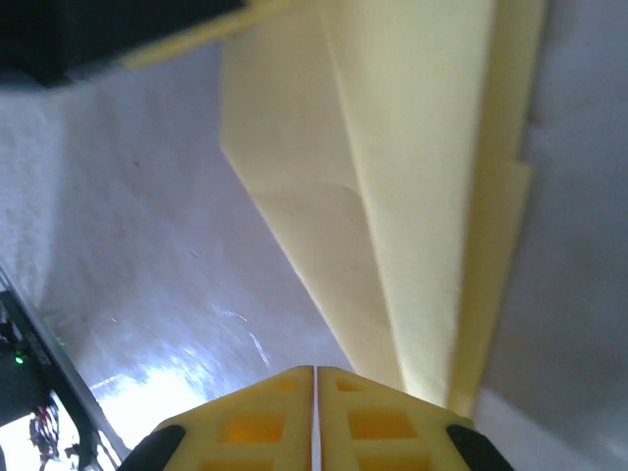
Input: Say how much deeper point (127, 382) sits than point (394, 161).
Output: 13.7 cm.
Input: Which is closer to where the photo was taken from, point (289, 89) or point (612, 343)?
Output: Point (612, 343).
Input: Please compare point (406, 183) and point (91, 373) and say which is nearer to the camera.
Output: Point (406, 183).
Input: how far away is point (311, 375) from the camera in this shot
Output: 8.4 cm.
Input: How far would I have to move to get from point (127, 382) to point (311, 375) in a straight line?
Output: 20.1 cm.
